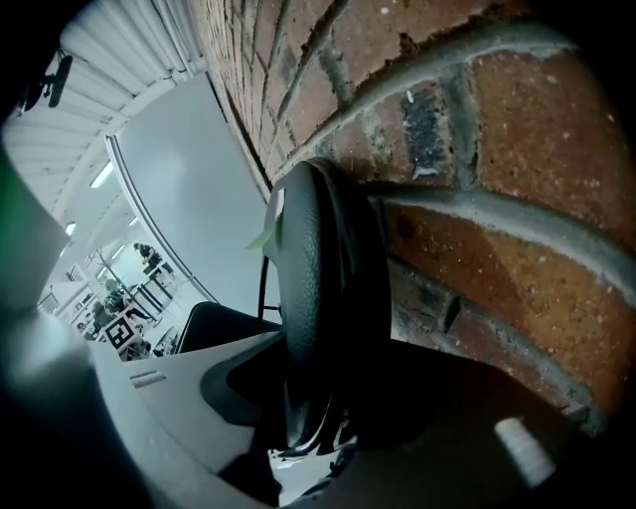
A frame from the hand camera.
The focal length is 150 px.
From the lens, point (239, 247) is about 66.6 centimeters away.
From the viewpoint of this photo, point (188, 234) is 54.2 centimeters away.
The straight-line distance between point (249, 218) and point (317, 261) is 67.9 centimeters.
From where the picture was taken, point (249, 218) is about 63.4 centimeters away.
